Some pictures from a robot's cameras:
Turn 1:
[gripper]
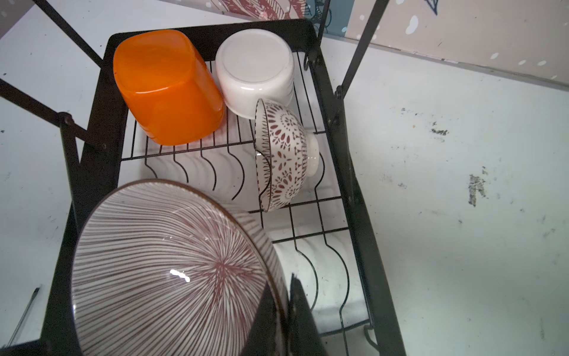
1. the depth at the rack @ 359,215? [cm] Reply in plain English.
The camera is 21.5 cm from the rack @ 359,215.
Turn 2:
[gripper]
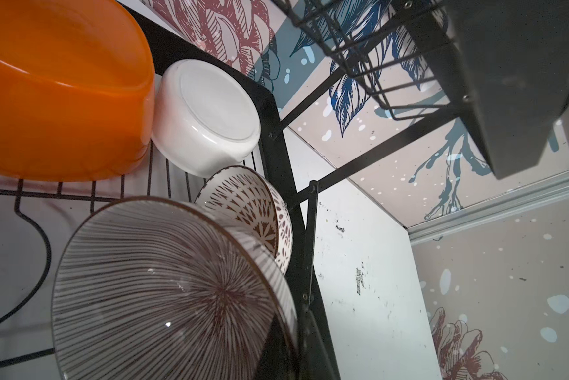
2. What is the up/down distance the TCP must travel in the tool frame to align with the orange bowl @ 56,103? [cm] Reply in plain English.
That's 7.5 cm up, gripper frame.
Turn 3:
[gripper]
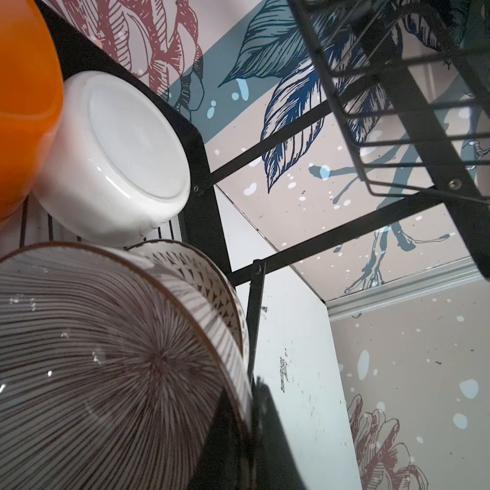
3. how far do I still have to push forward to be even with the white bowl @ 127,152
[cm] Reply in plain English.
About 11.8 cm.
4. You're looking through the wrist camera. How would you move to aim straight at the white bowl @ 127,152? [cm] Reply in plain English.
The offset is 7.2 cm to the left and 5.6 cm up.
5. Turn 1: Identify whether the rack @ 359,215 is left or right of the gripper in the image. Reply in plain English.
Right, as far as I can tell.
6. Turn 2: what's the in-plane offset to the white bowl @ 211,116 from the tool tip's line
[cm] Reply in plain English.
Shift it 7.2 cm to the left and 5.5 cm up.
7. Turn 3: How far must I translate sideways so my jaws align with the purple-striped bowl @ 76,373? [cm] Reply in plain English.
7.5 cm to the left.
